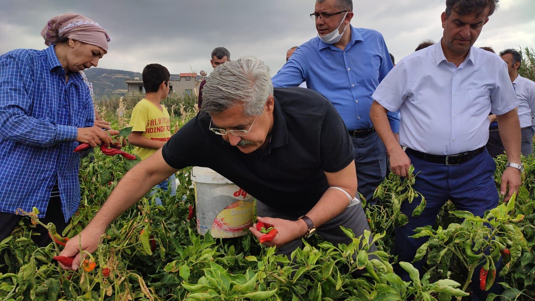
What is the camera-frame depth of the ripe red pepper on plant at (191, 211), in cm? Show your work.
Edge pixels: (191, 204), (189, 220)
True span across the line of sight ≈ 9.0 cm
Span in the image = √((191 - 189)² + (220 - 204)²) = 16 px
Focal length ≈ 360 px
Depth = focal length · true span / span in the image = 360 · 9.0 / 16 = 202.5 cm
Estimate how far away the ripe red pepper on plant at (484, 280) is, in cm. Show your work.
Edge pixels: (484, 268), (481, 289)
True span across the line of sight ≈ 7.7 cm
Span in the image = √((484 - 481)² + (289 - 268)²) = 21 px
Depth = focal length · true span / span in the image = 360 · 7.7 / 21 = 132.0 cm
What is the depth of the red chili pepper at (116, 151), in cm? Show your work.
Edge pixels: (100, 147), (136, 159)
True span across the line of sight ≈ 18.9 cm
Span in the image = √((136 - 100)² + (159 - 147)²) = 38 px
Depth = focal length · true span / span in the image = 360 · 18.9 / 38 = 179.1 cm
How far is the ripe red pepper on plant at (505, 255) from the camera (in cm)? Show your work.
Edge pixels: (506, 248), (506, 263)
True span across the line of sight ≈ 6.6 cm
Span in the image = 263 - 248 = 15 px
Depth = focal length · true span / span in the image = 360 · 6.6 / 15 = 158.4 cm
